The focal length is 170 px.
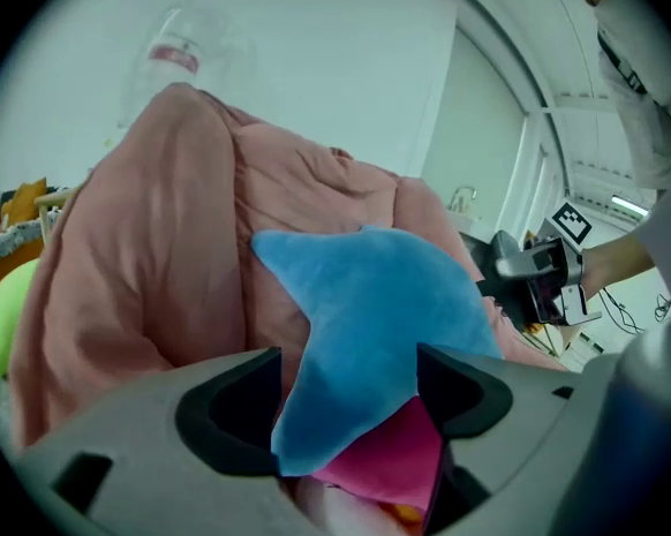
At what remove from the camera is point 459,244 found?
0.360 meters

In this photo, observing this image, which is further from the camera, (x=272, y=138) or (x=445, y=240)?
(x=445, y=240)

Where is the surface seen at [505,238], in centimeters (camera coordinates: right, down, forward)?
(58.0, -10.0, 44.1)

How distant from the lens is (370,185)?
0.328 meters

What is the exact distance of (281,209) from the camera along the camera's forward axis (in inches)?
9.17

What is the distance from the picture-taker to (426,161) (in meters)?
0.798

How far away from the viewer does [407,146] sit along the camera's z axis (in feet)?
2.378

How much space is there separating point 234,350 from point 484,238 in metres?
0.639

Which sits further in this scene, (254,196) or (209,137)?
(254,196)

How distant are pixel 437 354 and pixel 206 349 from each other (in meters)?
0.174

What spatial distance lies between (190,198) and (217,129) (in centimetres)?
11.8

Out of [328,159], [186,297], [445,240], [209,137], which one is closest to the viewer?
[186,297]

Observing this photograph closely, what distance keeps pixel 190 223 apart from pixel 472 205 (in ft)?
5.016

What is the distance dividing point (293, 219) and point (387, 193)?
0.249 meters

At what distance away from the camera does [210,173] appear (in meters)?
0.152

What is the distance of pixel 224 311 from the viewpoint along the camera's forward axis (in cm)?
15.7

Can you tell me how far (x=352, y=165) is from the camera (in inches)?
11.94

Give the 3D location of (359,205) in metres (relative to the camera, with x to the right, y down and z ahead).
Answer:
(0.044, -0.118, 0.316)

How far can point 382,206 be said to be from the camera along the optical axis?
1.191 ft

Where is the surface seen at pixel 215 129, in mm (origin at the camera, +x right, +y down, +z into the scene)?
(-152, -168, 158)

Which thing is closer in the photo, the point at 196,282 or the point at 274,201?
the point at 196,282

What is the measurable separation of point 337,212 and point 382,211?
0.424ft

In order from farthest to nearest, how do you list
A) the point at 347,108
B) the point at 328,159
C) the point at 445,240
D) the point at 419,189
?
the point at 347,108 > the point at 419,189 > the point at 445,240 > the point at 328,159
